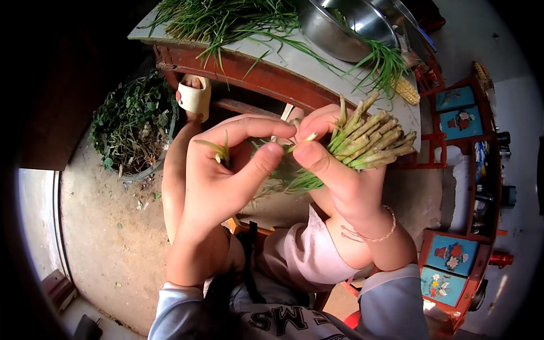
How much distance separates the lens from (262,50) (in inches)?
9.54

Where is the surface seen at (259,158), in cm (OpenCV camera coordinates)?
(-1.8, -1.2, 12.3)

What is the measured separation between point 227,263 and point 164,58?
0.500m

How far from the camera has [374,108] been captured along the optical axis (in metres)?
0.323

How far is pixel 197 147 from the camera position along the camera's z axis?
115 millimetres

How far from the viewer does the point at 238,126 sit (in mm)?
119

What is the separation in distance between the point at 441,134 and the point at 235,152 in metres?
1.234

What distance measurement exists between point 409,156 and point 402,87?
2.666ft

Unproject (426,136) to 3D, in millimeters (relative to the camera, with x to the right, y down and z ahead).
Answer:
(894, -246, 820)

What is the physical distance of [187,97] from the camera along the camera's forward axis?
40.6 centimetres

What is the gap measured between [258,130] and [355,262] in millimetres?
282

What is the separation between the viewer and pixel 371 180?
0.391ft

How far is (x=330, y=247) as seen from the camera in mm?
300

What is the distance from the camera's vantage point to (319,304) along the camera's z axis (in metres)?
0.400

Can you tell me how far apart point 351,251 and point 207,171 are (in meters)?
0.271

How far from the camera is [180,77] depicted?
38.6 centimetres

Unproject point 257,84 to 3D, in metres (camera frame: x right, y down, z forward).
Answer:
(-0.068, -0.218, 0.371)

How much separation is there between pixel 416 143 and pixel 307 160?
468mm
